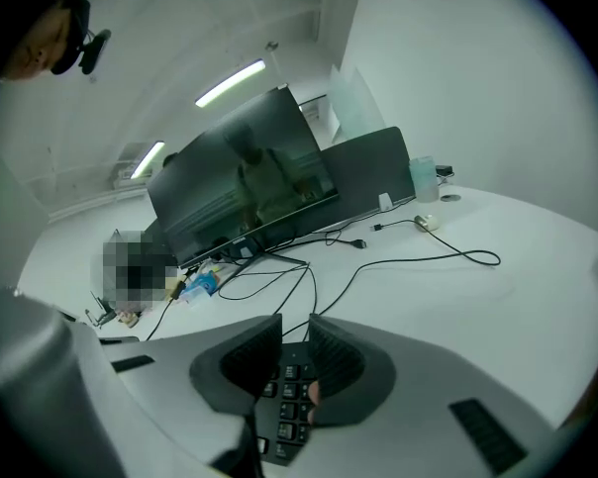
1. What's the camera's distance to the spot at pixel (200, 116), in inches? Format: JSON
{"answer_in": 85.2}
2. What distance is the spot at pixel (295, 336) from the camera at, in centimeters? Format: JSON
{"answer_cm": 18.8}
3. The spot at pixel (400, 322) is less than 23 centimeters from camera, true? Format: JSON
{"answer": true}
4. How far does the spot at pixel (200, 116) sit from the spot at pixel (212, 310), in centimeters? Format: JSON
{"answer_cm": 368.6}
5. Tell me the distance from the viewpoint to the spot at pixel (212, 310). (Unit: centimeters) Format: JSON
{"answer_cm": 33.4}
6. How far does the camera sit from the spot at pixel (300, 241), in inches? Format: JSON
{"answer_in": 19.7}
